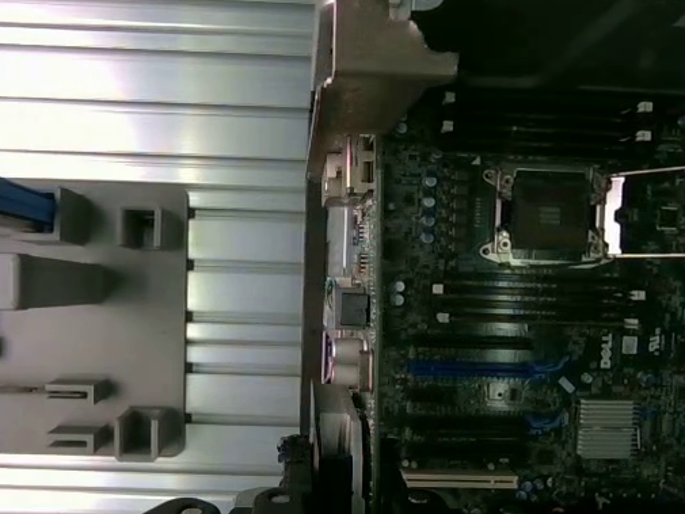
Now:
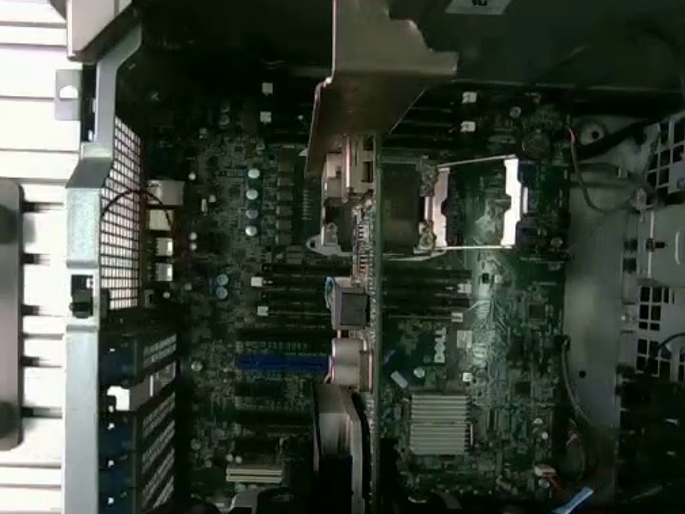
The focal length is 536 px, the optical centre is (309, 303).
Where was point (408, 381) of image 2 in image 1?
[575, 387]
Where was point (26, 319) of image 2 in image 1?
[189, 325]
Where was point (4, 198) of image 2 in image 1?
[175, 204]
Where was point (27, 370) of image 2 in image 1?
[189, 377]
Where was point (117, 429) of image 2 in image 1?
hidden
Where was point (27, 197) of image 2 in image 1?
[191, 203]
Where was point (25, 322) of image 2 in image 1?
[188, 328]
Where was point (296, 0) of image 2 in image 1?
[543, 14]
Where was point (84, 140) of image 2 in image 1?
hidden
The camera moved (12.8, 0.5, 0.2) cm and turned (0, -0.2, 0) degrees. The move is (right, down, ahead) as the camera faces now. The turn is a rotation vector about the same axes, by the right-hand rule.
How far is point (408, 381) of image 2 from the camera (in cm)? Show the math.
In image 1: (575, 387)
Lens distortion: small
Without the rotation = (575, 387) rotated by (0, 0.2, 0) degrees = (577, 387)
Disparity in x = 577 - 408 = 169 px
Pixels from centre = 577 - 309 = 268 px
Depth = (focal length * move right - pixels from centre * move ahead) / disparity = (536 * 12.8 - 268 * 0.2) / 169 = (6860.8 - 53.6) / 169 = 6807.2 / 169 = 40.3 cm
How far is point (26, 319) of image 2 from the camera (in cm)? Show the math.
In image 1: (189, 325)
Lens distortion: small
Without the rotation = (189, 325) rotated by (0, 0.2, 0) degrees = (191, 325)
Disparity in x = 191 - 26 = 165 px
Pixels from centre = 191 - 309 = -118 px
Depth = (focal length * move right - pixels from centre * move ahead) / disparity = (536 * 12.8 - (-118) * 0.2) / 165 = (6860.8 - (-23.6)) / 165 = 6884.4 / 165 = 41.7 cm
